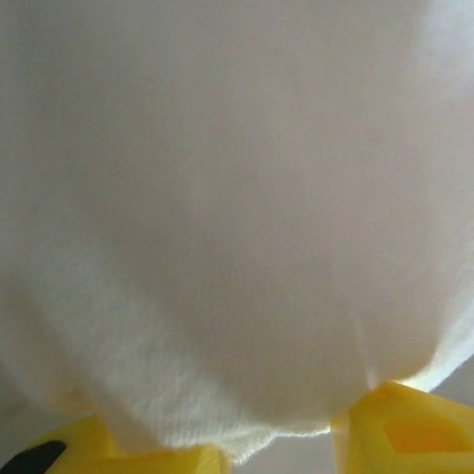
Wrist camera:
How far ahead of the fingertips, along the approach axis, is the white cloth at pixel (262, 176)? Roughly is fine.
3 cm

